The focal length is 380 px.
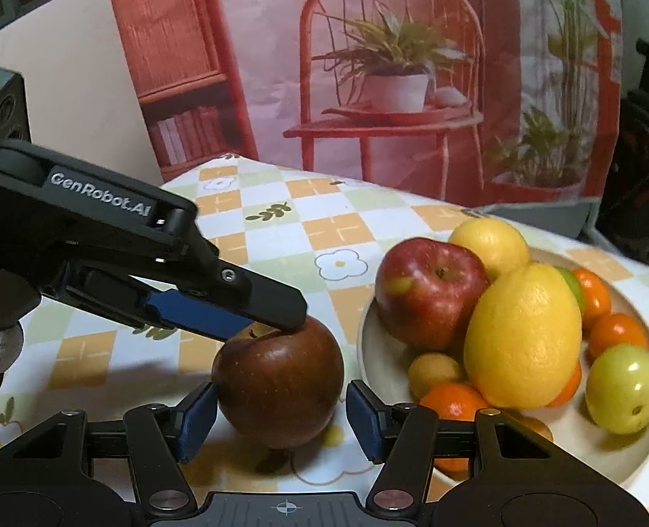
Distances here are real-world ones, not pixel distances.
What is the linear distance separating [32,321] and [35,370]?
0.076 meters

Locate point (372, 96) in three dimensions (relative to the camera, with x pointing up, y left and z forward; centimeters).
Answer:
(34.6, -10.6, 73.5)

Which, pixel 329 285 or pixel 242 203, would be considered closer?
pixel 329 285

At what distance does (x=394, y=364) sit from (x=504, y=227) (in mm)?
111

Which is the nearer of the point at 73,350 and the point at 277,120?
the point at 73,350

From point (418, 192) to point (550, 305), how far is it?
30.46 inches

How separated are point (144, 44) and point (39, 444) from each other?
29.59 inches

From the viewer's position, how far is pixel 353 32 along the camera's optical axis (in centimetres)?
65.1

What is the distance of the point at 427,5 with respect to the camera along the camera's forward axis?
2.065 ft

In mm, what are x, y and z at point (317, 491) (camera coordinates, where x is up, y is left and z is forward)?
(-103, 1, 152)

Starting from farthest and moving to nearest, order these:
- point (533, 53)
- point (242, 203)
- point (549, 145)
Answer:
point (549, 145) → point (533, 53) → point (242, 203)

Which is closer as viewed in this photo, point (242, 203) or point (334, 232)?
point (334, 232)

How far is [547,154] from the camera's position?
0.859 meters

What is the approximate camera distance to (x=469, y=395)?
14.9cm

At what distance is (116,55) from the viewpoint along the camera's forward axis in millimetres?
814

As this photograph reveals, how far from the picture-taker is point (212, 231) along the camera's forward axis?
14.32 inches

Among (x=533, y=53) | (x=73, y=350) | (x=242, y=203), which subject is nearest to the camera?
(x=73, y=350)

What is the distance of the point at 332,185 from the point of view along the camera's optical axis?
42.7 centimetres

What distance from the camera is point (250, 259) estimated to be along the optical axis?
0.316 metres

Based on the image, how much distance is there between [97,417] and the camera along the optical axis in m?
0.192

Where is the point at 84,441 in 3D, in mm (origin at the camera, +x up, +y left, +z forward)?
(-38, 52, 65)

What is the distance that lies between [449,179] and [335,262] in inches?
26.43

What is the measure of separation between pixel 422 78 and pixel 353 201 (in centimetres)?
50.4
